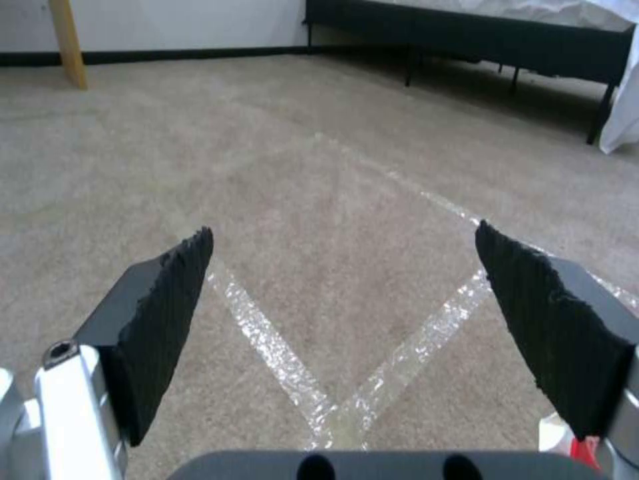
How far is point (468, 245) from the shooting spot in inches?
28.48

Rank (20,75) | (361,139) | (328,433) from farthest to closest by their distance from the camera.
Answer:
(20,75) → (361,139) → (328,433)

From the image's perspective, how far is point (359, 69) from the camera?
7.557 feet

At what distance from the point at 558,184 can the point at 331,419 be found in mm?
1022

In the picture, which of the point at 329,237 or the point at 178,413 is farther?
the point at 329,237

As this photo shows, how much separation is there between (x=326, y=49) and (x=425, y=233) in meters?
2.304

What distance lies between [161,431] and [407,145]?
3.423 feet

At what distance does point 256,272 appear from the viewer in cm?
59.6

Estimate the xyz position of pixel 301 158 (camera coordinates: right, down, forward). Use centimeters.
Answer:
(-5.9, -19.1, 101.8)

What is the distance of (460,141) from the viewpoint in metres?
1.276

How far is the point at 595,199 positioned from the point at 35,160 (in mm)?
1586

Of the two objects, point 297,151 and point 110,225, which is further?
point 297,151

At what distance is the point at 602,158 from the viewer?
1.263 meters

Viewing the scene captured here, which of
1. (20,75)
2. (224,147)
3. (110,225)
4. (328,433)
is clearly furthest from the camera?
(20,75)

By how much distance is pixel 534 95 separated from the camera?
2.075m

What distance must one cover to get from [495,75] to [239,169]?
244.1cm

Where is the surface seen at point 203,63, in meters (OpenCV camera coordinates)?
(-0.722, -0.817, 2.007)

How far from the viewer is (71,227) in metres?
0.649

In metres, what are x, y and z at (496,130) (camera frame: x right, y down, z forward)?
(0.776, -0.362, 1.427)

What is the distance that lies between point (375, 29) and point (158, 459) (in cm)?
223.2

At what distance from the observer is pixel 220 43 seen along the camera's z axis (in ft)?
7.072

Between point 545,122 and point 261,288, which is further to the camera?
point 545,122

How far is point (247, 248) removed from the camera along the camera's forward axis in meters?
0.649
